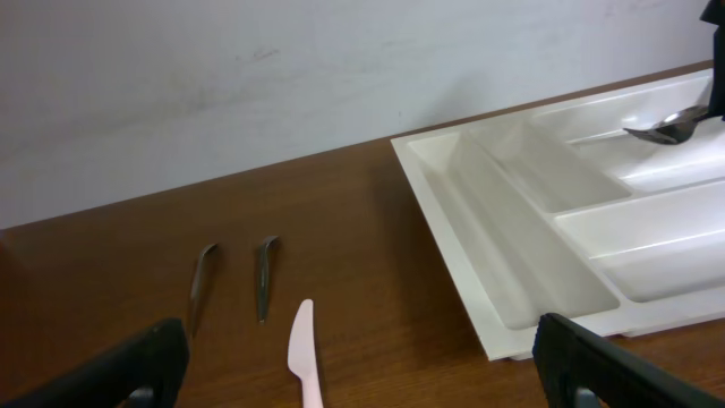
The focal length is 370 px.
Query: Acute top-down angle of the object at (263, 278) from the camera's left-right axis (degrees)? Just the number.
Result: 85
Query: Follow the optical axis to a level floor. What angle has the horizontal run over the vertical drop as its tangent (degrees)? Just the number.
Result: 57
